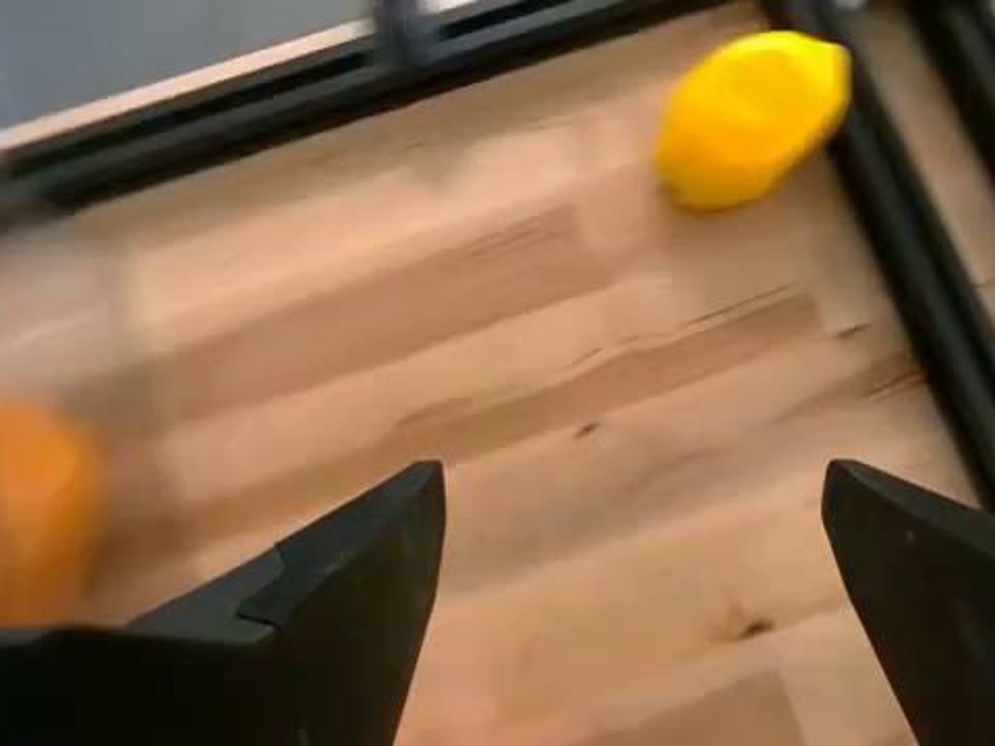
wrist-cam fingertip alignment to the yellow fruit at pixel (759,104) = 5 centimeters right, 6 centimeters up.
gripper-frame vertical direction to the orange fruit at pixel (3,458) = Down.
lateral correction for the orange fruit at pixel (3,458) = 18 centimeters left.
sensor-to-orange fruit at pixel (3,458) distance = 20 centimeters.
